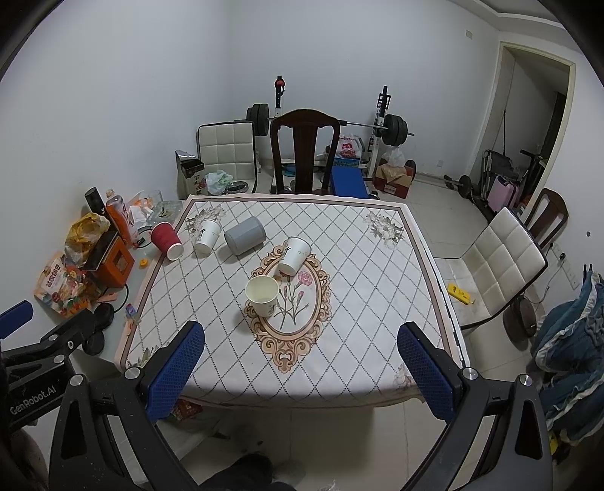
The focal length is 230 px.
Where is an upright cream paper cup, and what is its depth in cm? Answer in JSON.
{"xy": [261, 295], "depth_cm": 50.7}
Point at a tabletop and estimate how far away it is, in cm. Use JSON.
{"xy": [340, 340], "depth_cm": 52.0}
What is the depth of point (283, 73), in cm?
175.5
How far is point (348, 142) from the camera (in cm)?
206.1
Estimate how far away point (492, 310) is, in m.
0.844
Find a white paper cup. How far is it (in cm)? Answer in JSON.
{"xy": [295, 256], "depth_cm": 61.8}
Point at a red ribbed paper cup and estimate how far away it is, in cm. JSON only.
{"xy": [167, 240], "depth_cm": 62.7}
